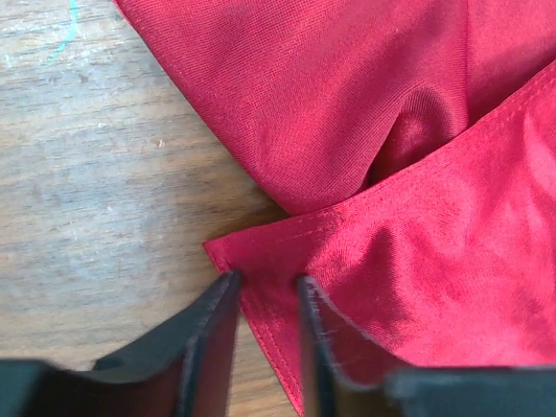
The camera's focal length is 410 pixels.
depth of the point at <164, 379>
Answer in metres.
~0.061 metres
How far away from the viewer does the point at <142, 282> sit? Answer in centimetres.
~14.9 centimetres
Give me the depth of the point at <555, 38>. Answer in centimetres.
~14.0 centimetres
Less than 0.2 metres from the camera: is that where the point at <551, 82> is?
Yes
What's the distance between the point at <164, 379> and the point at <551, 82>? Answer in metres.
~0.157 metres
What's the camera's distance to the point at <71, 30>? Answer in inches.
~4.8 inches
